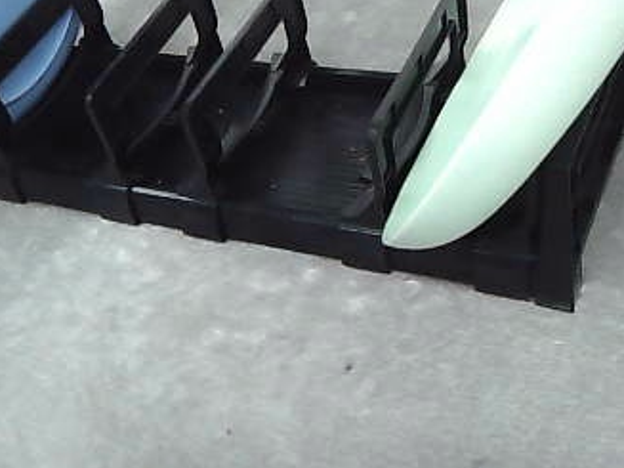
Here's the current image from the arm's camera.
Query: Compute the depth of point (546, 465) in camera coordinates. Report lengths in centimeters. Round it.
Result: 30 cm
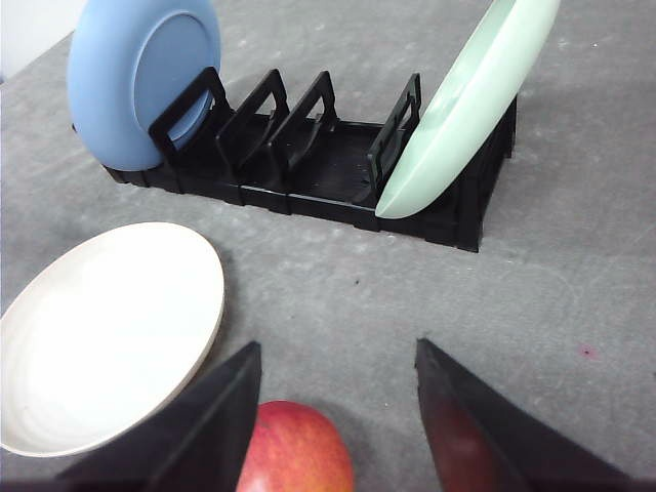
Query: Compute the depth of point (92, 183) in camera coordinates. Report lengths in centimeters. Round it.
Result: 52 cm
